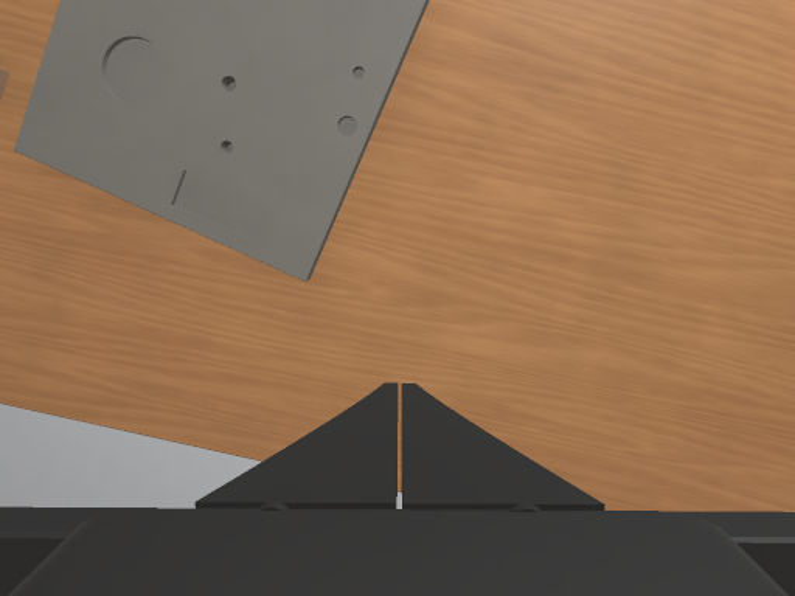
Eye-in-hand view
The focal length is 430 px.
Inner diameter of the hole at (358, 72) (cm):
0.7 cm
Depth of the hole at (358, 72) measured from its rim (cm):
0.5 cm
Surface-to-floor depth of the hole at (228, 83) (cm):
1.1 cm
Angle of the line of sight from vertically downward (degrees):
9 deg
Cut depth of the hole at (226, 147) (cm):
1.0 cm
